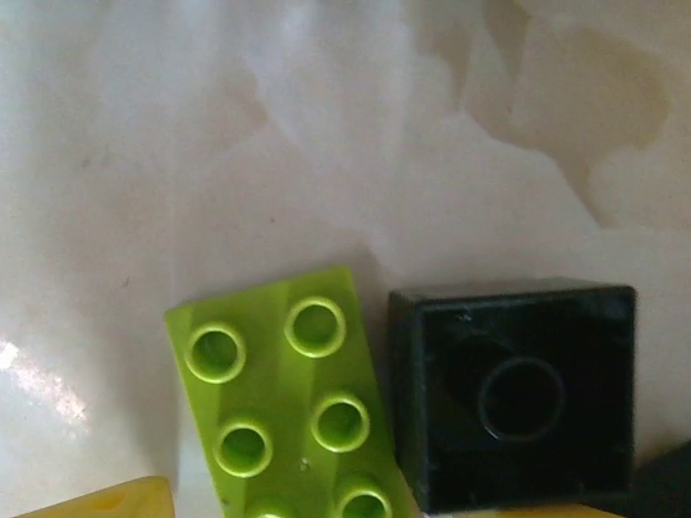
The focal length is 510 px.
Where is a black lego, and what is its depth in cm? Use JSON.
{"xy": [516, 397], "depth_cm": 7.3}
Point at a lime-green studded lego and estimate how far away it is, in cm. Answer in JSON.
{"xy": [292, 435], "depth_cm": 8.2}
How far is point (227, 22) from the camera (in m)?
0.085
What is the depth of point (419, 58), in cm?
8.7
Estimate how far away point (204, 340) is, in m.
0.080
